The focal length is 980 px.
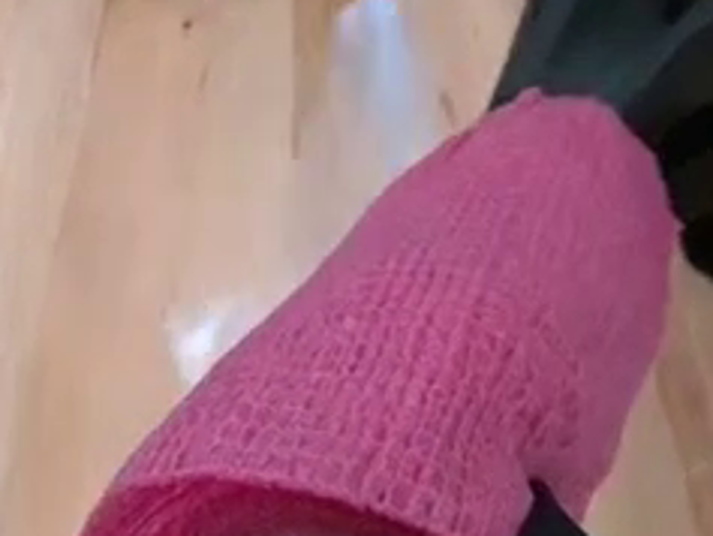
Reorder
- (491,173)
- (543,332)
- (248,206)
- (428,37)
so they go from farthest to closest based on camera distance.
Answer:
(428,37)
(248,206)
(491,173)
(543,332)

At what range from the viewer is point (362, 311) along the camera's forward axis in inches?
4.01

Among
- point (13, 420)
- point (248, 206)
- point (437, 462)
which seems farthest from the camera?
point (248, 206)

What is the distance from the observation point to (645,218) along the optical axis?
0.141 metres

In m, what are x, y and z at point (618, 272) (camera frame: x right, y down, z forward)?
(0.034, 0.001, 0.126)

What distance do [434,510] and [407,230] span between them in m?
0.045

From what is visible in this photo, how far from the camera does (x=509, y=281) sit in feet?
0.358

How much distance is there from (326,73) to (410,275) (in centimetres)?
34.1

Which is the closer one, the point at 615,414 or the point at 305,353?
the point at 305,353

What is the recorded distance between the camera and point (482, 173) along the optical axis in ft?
0.435

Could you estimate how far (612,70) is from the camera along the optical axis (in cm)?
18.2

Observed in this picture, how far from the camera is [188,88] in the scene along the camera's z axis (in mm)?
433

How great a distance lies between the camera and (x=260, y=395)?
0.091 metres

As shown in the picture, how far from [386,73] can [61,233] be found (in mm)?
157

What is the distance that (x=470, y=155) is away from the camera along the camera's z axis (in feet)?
0.459

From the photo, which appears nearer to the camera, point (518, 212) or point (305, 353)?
point (305, 353)

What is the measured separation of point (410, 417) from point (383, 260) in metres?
0.028

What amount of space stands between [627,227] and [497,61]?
31.9 centimetres

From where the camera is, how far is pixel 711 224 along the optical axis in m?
0.262

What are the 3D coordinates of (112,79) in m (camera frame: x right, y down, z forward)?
(-0.107, -0.081, 0.439)

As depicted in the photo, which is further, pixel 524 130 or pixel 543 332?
pixel 524 130

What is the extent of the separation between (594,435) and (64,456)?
9.17 inches

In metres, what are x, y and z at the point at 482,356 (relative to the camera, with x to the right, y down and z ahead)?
(0.013, 0.009, 0.098)
